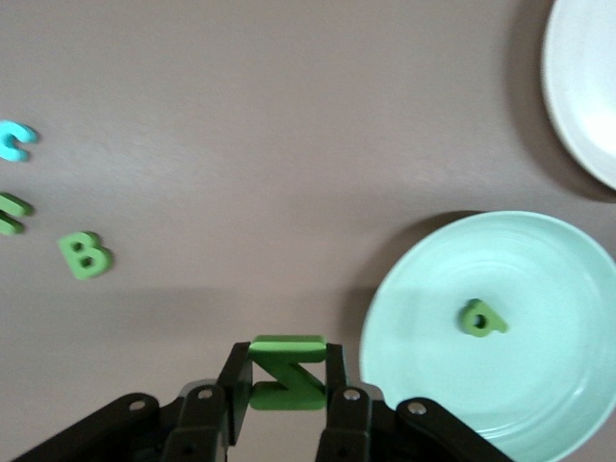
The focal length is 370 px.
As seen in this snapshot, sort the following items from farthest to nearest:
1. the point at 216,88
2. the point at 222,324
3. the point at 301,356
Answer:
the point at 222,324 → the point at 216,88 → the point at 301,356

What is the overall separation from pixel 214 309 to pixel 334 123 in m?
0.158

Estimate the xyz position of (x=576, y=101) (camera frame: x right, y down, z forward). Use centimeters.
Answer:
(18.7, -9.4, 26.1)

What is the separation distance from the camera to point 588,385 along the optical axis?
0.278m

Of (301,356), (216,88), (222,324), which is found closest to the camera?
(301,356)

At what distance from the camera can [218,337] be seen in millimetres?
273

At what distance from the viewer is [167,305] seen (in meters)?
0.268

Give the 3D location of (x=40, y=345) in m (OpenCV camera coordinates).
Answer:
(-0.194, 0.079, 0.266)

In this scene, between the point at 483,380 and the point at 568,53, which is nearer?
the point at 568,53

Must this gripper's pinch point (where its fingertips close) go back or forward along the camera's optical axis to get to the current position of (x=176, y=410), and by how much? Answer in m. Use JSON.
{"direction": "back", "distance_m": 0.048}

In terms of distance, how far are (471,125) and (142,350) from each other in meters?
0.288

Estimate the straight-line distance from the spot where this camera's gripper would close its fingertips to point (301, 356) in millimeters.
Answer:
23

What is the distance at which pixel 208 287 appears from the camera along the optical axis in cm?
26.8

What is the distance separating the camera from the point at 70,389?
0.271m

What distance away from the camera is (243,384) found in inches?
5.57

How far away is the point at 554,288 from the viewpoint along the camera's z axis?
0.910 ft

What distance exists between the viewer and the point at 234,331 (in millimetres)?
273

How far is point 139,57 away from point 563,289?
1.126ft

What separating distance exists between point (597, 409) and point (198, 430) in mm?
309

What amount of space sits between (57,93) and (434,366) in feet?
1.074

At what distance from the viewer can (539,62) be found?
263 millimetres

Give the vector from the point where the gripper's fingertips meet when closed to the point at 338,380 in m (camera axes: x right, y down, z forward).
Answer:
(0.020, -0.012, -0.036)

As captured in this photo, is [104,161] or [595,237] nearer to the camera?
[104,161]

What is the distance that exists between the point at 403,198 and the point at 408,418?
0.185 metres

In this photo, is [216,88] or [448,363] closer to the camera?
[216,88]

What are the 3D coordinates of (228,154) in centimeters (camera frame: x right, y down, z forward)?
(-5.7, -5.6, 25.7)

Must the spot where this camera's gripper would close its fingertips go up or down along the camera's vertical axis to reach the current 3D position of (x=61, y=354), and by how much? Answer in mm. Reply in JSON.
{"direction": "down", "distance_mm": 24}
